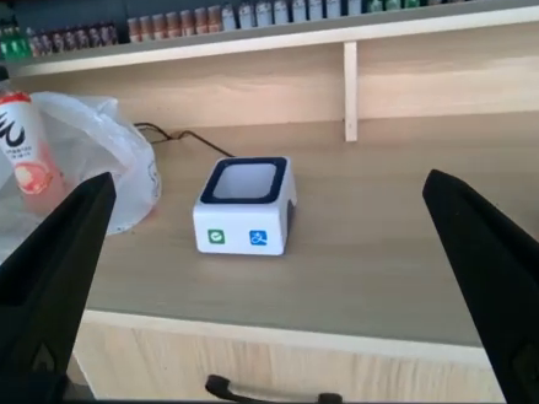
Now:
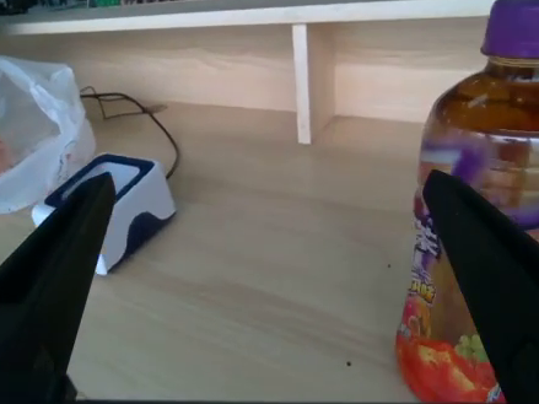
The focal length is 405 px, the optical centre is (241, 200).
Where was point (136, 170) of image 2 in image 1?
[271, 166]
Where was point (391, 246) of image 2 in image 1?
[484, 193]
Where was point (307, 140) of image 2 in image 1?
[354, 138]
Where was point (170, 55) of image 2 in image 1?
[193, 84]
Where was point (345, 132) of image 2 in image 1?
[377, 129]
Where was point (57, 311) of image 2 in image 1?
on the gripper
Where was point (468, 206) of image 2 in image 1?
on the gripper
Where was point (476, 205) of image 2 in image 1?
on the gripper
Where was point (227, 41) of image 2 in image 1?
[257, 65]
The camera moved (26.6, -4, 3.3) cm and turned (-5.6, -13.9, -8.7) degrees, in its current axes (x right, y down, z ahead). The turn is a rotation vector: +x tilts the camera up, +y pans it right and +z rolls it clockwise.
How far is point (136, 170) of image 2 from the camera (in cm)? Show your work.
In image 1: (271, 166)
Lens distortion: small
With the camera's turn undone = (271, 166) rotated by (5.6, 13.9, 8.7) degrees = (383, 136)
Shift in x = 383 - 136 = 247 px
Pixels from centre = 383 - 241 = 142 px
Depth = (focal length * move right - pixels from centre * move ahead) / shift = (405 * 26.6 - 142 * 3.3) / 247 = (10773 - 468.6) / 247 = 10304.4 / 247 = 41.7 cm
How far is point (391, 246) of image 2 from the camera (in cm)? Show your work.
In image 1: (484, 193)
Lens distortion: small
With the camera's turn undone = (484, 193) rotated by (5.6, 13.9, 8.7) degrees = (646, 201)
Shift in x = 646 - 391 = 255 px
Pixels from centre = 646 - 241 = 405 px
Depth = (focal length * move right - pixels from centre * move ahead) / shift = (405 * 26.6 - 405 * 3.3) / 255 = (10773 - 1336.5) / 255 = 9436.5 / 255 = 37.0 cm
